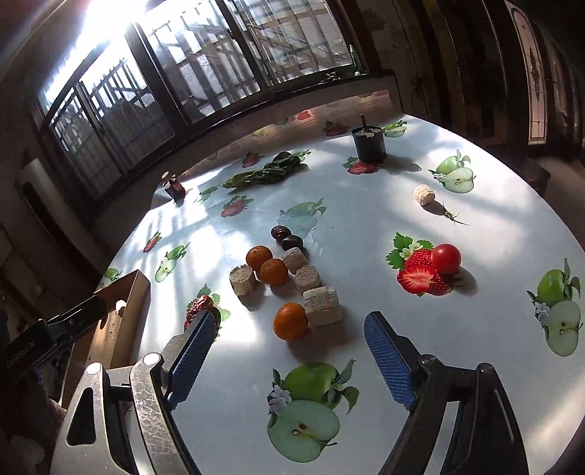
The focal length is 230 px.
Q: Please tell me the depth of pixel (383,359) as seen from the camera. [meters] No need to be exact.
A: 0.09 meters
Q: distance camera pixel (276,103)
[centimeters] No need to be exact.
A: 106 centimeters
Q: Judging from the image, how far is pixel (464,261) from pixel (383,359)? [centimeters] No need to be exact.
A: 17 centimeters
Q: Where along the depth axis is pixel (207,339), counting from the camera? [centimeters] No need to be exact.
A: 10 centimeters
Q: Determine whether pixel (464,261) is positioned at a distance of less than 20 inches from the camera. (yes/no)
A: Yes
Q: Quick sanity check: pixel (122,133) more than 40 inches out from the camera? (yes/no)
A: Yes
